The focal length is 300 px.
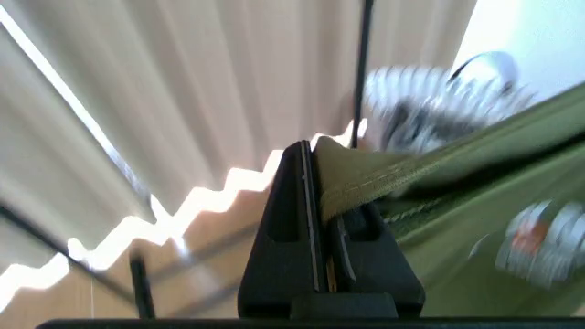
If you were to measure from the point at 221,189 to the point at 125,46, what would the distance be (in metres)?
0.599

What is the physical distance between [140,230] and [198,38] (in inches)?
29.44

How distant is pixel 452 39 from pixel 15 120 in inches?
56.21

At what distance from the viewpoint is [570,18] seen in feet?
3.048

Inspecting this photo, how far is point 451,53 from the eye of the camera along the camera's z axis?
1218 millimetres

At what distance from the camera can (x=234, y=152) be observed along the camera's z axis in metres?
1.040

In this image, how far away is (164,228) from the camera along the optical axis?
1.108m

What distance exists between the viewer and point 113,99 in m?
0.759

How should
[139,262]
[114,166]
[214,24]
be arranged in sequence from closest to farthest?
[214,24]
[114,166]
[139,262]

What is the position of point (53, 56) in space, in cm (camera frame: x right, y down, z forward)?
(-48.8, -22.3, 61.9)

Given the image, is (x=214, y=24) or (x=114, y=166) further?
(x=114, y=166)

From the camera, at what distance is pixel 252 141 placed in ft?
3.378

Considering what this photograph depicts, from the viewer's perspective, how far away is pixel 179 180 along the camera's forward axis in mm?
1042

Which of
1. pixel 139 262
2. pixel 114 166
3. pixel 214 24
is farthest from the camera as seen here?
pixel 139 262

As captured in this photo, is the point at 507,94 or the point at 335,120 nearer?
the point at 507,94

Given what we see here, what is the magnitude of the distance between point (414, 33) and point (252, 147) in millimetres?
698

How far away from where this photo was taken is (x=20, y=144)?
2.418 feet

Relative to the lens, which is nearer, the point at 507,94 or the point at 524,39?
the point at 507,94

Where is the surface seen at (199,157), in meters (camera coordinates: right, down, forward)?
(-0.288, -0.019, 0.975)

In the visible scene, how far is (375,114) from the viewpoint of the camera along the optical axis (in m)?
0.730

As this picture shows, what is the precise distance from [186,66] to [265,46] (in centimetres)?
22.1

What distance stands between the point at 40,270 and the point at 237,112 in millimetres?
890

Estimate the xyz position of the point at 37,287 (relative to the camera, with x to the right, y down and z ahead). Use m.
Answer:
(-0.856, 0.426, 1.013)
